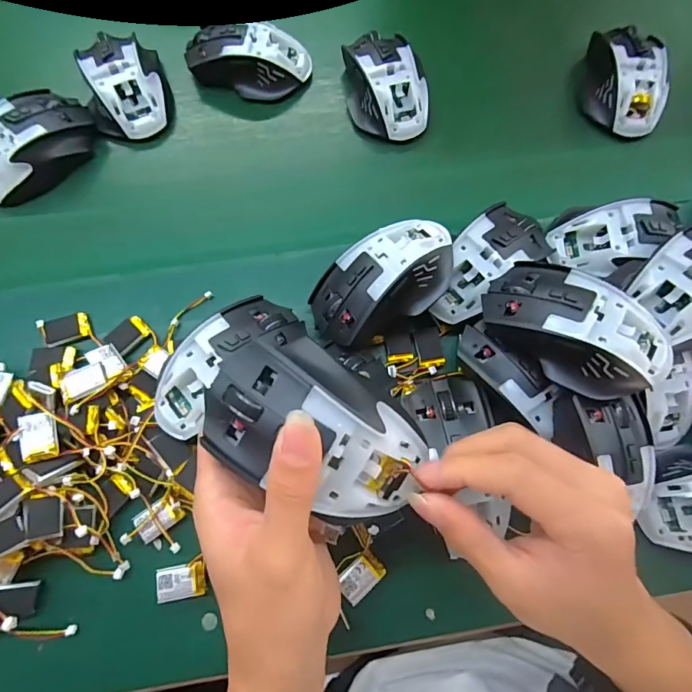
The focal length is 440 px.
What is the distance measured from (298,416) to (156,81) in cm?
38.3

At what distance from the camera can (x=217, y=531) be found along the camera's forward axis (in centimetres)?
19.8

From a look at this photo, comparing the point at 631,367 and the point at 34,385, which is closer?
the point at 631,367

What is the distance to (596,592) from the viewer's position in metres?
0.185

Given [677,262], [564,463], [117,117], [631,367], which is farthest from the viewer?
[117,117]

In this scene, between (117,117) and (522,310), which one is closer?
(522,310)

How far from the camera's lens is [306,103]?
43.2 centimetres

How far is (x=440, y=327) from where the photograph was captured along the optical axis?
349mm

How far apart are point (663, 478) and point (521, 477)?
0.635 feet

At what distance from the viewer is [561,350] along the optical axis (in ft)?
0.924

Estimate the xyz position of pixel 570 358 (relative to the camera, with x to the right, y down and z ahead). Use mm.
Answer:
(142, 8, 278)

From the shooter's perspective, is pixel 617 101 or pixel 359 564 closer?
pixel 359 564

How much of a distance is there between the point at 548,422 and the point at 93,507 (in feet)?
1.045

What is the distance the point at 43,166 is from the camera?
1.268ft

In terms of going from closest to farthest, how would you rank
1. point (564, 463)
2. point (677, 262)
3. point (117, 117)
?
point (564, 463) < point (677, 262) < point (117, 117)

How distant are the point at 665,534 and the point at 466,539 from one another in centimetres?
19.6

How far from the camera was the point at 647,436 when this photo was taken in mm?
283

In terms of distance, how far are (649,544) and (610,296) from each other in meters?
0.180

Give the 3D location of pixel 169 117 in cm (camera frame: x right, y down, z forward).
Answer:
(-16.8, -21.7, 41.6)

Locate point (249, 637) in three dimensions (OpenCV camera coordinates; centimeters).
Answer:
(-4.2, 12.6, 18.9)

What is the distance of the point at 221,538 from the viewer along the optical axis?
0.196m

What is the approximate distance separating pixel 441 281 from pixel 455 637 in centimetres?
28.0

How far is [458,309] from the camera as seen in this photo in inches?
13.21
